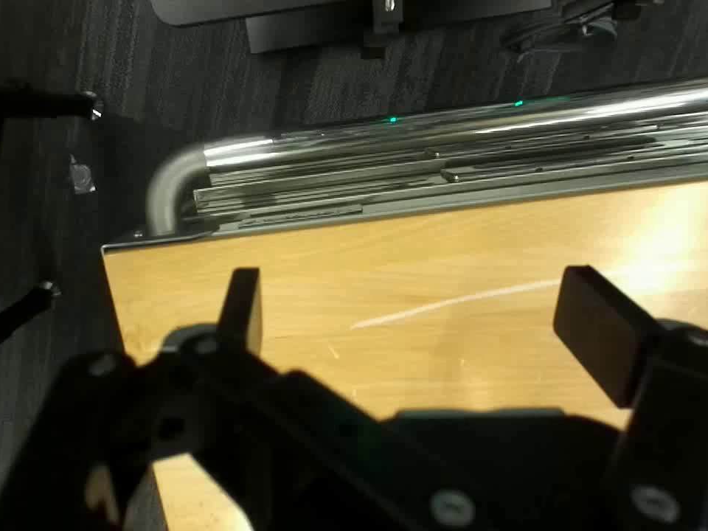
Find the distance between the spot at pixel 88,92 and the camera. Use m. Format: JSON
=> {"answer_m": 1.184}
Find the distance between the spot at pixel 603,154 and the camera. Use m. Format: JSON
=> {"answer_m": 0.387}
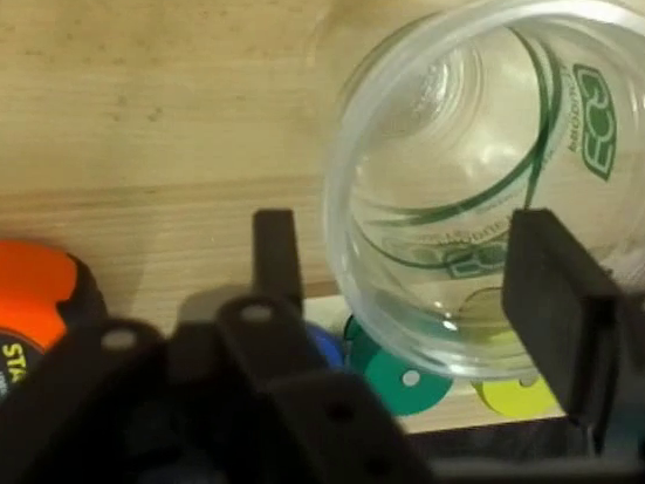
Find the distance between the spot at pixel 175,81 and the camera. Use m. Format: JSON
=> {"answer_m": 0.282}
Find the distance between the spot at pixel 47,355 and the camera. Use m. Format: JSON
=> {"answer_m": 0.111}
